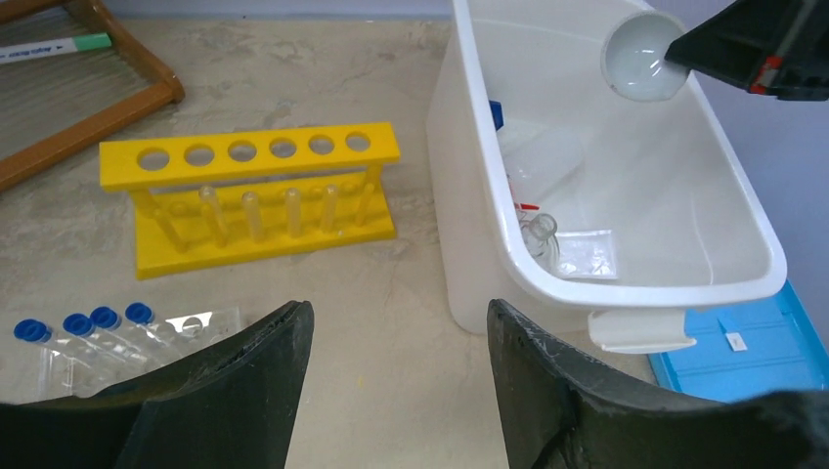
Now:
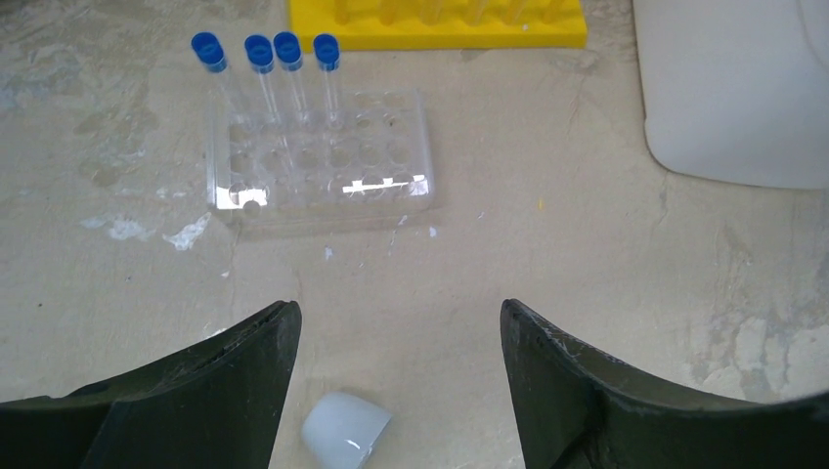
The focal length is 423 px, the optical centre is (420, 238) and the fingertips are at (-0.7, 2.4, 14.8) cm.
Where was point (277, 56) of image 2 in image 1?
[95, 325]
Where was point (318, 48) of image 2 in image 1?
[131, 312]
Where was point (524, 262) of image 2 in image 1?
[346, 437]
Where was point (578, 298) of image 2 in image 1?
[396, 462]
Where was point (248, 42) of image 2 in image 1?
[68, 319]
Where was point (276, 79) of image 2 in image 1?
[98, 337]
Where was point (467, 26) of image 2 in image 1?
[291, 239]
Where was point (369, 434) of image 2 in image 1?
out of view
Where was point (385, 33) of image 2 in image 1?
[220, 255]
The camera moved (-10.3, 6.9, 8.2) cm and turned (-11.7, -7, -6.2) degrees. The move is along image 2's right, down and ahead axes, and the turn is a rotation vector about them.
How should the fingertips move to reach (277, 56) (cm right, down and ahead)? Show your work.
Match in image 1: (95, 325)
Lens distortion: small
Without the rotation = (95, 325) rotated by (11.7, 7, 6.2) degrees = (171, 205)
Disparity in y = 205 - 56 = 149 px
Pixels from centre = 205 - 238 = -33 px
Depth = (focal length × move down - pixels from centre × move ahead) / disparity = (423 × 6.9 - (-33) × 8.2) / 149 = (2918.7 - (-270.6)) / 149 = 3189.3 / 149 = 21.4 cm
Right of the camera = (x - centre x) × depth / focal length = (277 - 420) × 21.4 / 423 = -7.2 cm
Down from the camera = (y - centre y) × depth / focal length = (56 - 238) × 21.4 / 423 = -9.2 cm
From the fingertips = (right, down, depth) - fingertips = (-7.2, -9.2, 21.4) - (-0.7, 2.4, 14.8) = (-6.5, -11.6, 6.6) cm
Is that point where the fingertips would close? no
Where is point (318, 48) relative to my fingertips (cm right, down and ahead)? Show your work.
Match in image 1: (131, 312)
Lens distortion: small
Without the rotation = (131, 312) rotated by (11.7, 7, 6.2) degrees = (202, 196)
Disparity in y = 196 - 48 = 148 px
Pixels from centre = 196 - 238 = -42 px
Depth = (focal length × move down - pixels from centre × move ahead) / disparity = (423 × 6.9 - (-42) × 8.2) / 148 = (2918.7 - (-344.4)) / 148 = 3263.1 / 148 = 22.0 cm
Right of the camera ≈ -5.4 cm
Down from the camera ≈ -10.0 cm
From the fingertips = (right, down, depth) - fingertips = (-5.4, -10.0, 22.0) - (-0.7, 2.4, 14.8) = (-4.7, -12.4, 7.2) cm
Is that point where the fingertips would close? no
